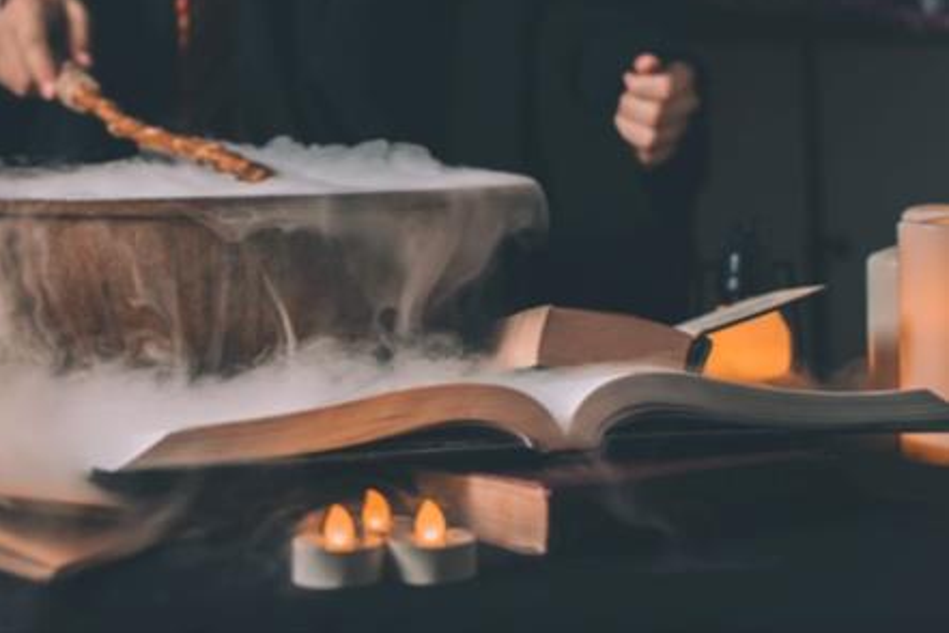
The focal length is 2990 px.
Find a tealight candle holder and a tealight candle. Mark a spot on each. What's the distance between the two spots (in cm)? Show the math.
Tealight candle holder: at (336, 554), depth ≈ 131.9 cm
Tealight candle: at (433, 550), depth ≈ 132.1 cm
Offset across the image ≈ 4.3 cm
Depth offset = 132.1 - 131.9 = 0.2 cm
Total distance = sqrt(offset across the image^2 + depth offset^2) = sqrt(4.3^2 + 0.2^2) = 4.3 cm
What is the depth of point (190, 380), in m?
1.549
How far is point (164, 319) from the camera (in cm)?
154.6
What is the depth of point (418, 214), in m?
1.545
